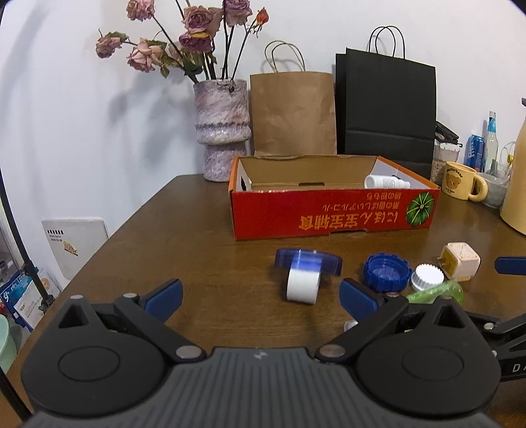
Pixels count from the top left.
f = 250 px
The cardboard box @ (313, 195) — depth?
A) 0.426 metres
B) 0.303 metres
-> B)
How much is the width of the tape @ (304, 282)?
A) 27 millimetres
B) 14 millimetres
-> A)
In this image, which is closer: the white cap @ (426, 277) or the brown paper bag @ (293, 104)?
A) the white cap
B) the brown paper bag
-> A)
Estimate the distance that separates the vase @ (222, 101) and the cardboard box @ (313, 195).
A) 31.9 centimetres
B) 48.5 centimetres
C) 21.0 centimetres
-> A)
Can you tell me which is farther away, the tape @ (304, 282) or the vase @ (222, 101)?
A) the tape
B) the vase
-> B)
